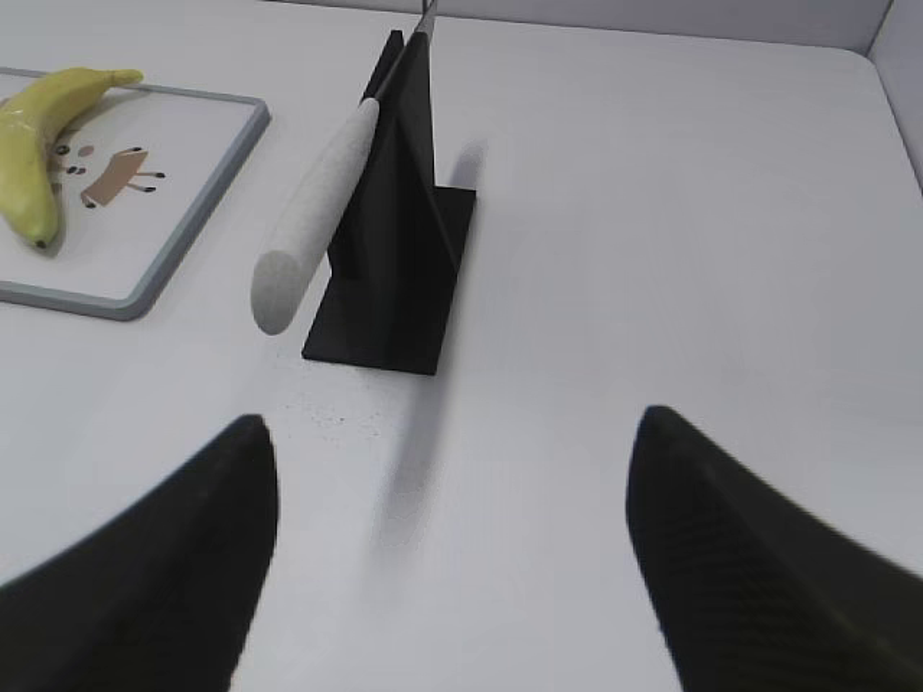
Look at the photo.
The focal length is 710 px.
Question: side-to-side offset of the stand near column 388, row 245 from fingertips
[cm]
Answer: 3.2cm to the left

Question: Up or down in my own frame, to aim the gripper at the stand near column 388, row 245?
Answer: down

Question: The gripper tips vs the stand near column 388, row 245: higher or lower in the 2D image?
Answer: lower

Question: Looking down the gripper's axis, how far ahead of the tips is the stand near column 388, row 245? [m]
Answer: 0.260m

